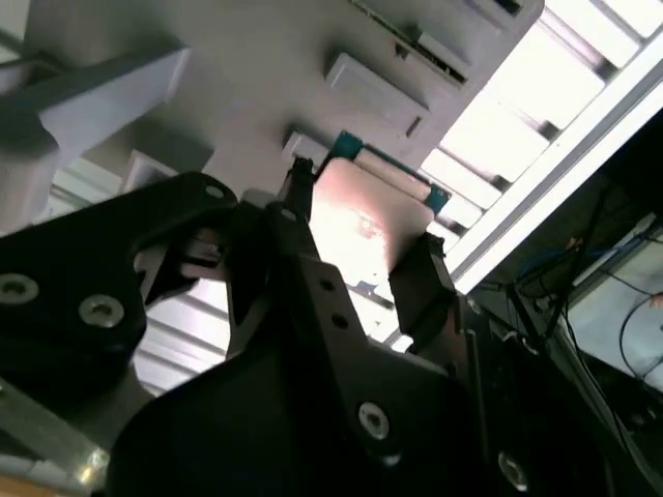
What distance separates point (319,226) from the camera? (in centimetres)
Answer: About 14.3 centimetres.
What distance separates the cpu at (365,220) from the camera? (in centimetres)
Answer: About 14.2 centimetres.
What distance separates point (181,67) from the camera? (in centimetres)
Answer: About 21.7 centimetres.
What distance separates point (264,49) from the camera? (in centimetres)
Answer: About 21.2 centimetres.
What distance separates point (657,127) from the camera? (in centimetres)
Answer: About 101.5 centimetres.
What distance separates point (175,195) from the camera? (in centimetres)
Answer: About 9.8 centimetres.
